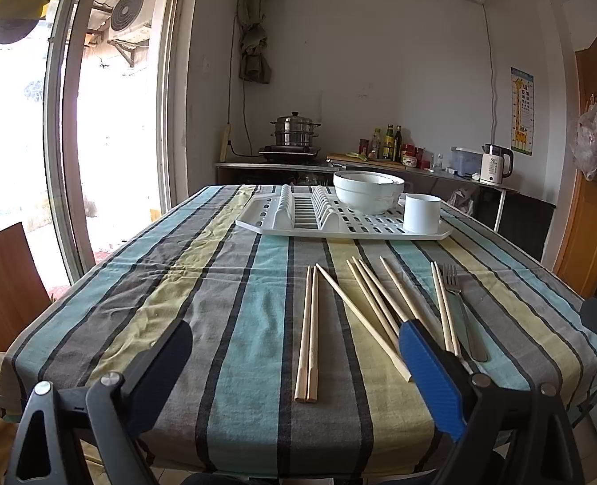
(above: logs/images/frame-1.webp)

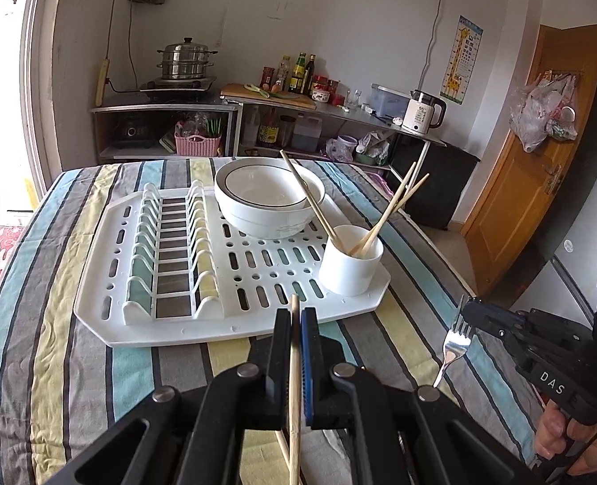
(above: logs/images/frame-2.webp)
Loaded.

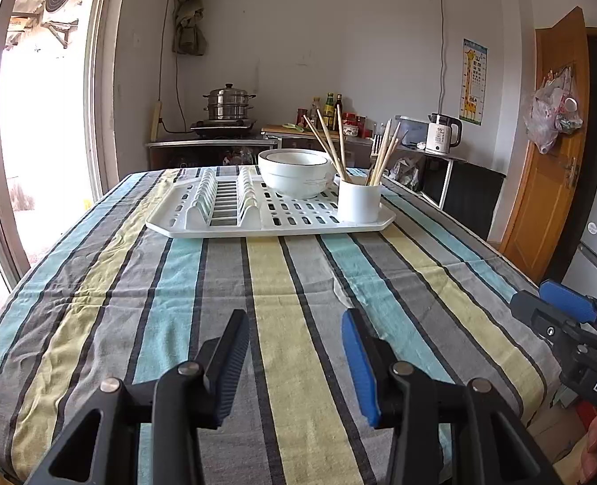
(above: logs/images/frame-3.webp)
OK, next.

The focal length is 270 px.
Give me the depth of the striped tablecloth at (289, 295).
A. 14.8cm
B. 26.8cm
B

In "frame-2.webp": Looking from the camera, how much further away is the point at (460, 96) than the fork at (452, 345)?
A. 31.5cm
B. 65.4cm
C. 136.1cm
C

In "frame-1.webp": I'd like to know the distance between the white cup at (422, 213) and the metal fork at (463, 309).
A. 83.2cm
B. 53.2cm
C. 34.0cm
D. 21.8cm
D

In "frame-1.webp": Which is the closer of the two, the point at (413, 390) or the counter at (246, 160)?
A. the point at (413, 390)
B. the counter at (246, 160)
A

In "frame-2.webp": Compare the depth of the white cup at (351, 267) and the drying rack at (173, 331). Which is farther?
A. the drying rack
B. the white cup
B

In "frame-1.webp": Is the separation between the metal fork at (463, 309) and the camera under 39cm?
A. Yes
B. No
A

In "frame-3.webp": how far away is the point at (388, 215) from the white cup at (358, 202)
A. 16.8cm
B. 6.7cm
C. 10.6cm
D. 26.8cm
B

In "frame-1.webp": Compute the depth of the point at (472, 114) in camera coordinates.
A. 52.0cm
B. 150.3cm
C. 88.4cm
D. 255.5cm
B

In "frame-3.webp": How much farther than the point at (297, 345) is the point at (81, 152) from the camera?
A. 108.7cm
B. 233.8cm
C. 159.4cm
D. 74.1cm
D

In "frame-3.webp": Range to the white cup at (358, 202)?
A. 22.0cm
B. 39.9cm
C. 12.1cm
B

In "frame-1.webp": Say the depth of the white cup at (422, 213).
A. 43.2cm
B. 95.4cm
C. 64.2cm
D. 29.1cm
A

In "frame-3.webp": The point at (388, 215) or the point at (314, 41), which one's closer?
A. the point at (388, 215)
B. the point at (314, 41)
A

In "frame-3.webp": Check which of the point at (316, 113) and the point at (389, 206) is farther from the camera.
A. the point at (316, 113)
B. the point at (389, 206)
A

